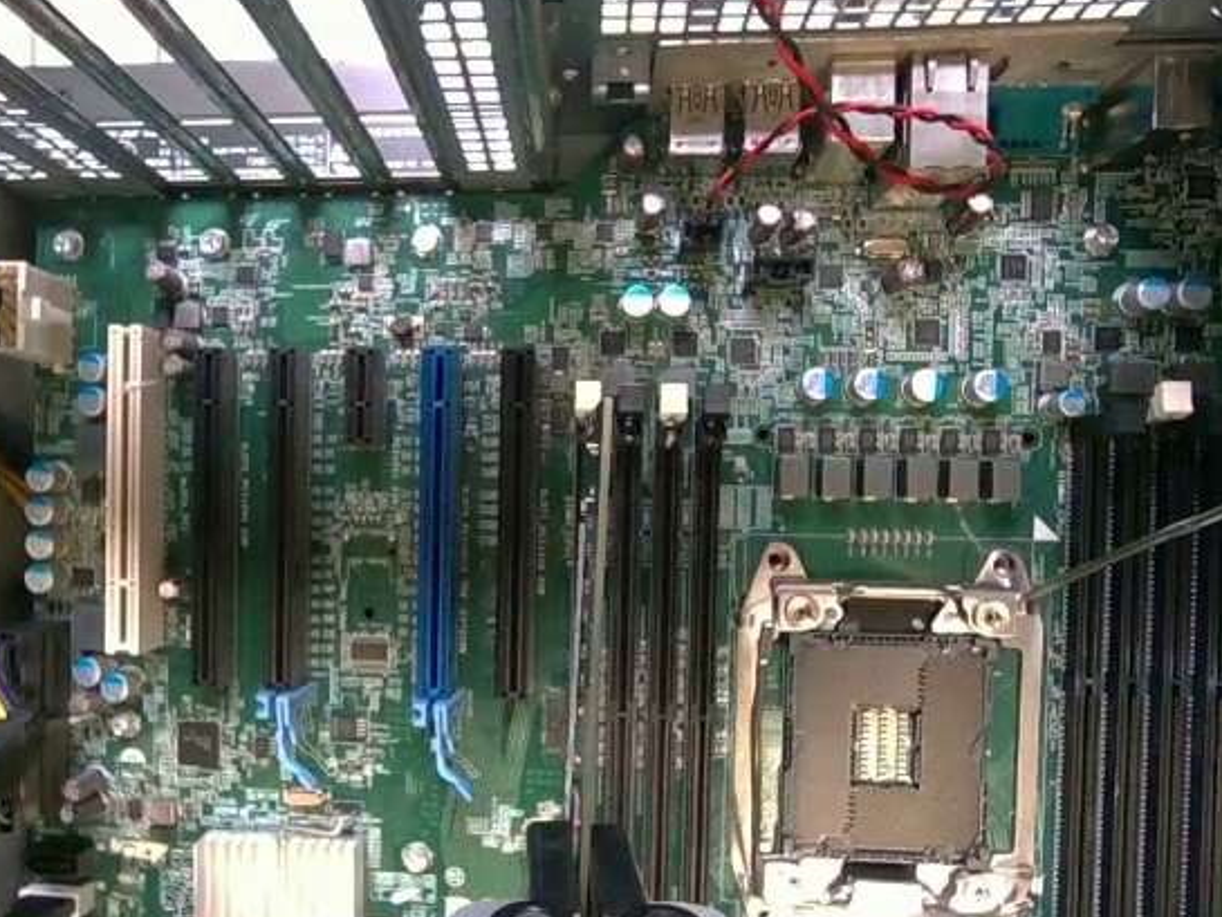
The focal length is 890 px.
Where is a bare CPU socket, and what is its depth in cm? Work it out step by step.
Pixel: (891, 732)
Edge pixels: (883, 860), (889, 640)
Size in the image = sqrt((889 - 883)^2 + (860 - 640)^2) = 220 px
Real size ≈ 5.7 cm
Depth = focal length * real size / size in the image = 890 * 5.7 / 220 = 23.1 cm
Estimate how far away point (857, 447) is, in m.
0.226
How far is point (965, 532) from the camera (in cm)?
22.4
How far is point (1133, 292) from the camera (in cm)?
21.4
